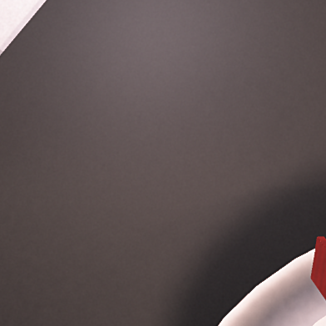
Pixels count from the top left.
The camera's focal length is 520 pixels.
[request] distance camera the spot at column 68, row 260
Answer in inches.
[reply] 6.1 inches
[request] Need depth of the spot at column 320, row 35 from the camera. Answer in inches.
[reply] 5.3 inches
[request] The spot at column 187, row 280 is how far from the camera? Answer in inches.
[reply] 6.4 inches
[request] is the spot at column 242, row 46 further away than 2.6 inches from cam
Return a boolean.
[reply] true
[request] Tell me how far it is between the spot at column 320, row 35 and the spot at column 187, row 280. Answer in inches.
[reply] 3.1 inches
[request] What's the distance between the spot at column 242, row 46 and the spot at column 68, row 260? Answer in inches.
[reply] 3.1 inches
